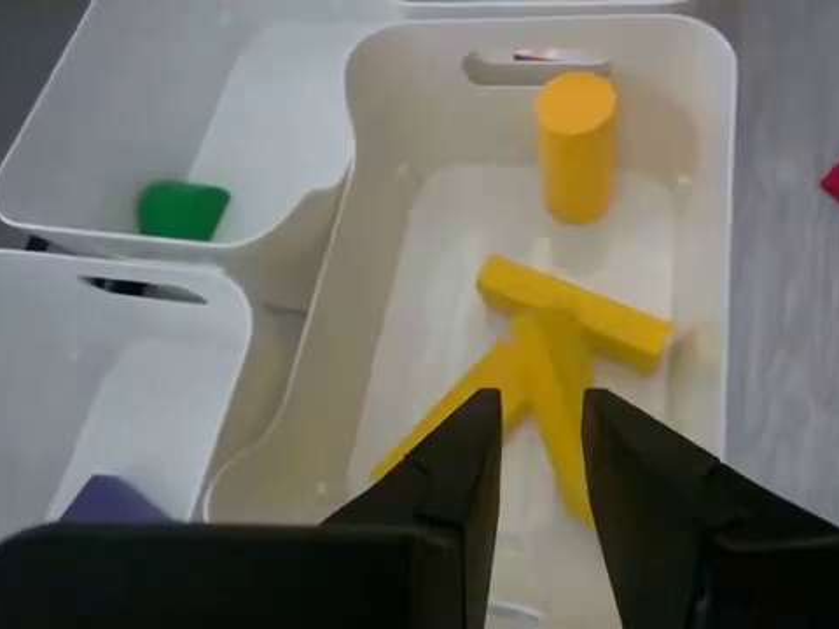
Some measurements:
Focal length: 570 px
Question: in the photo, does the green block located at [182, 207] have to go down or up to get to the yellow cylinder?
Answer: up

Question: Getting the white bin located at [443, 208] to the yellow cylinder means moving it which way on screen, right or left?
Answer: right

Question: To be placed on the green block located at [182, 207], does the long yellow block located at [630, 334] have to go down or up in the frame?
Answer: up

